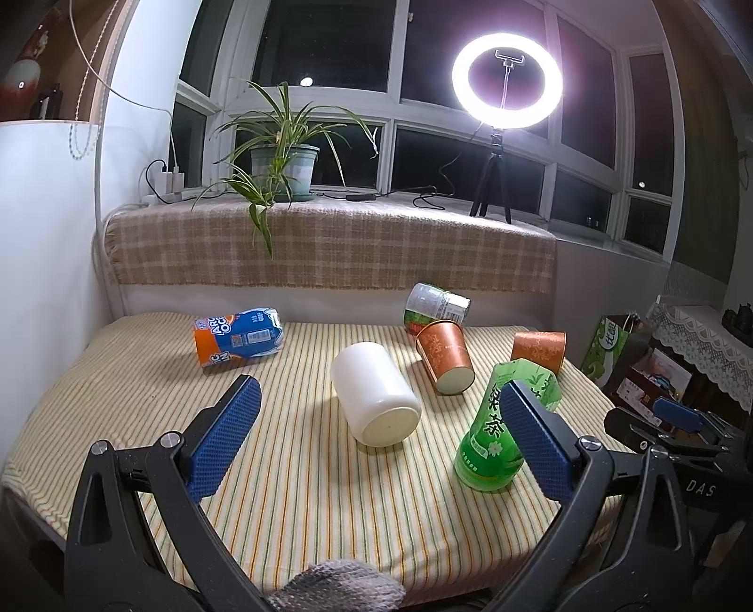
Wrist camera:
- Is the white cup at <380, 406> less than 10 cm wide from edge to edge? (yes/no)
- Yes.
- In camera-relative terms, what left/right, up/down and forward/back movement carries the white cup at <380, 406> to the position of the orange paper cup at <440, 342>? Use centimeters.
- Right 8.0 cm, up 3.7 cm and forward 12.5 cm.
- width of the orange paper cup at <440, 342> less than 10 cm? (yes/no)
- Yes.
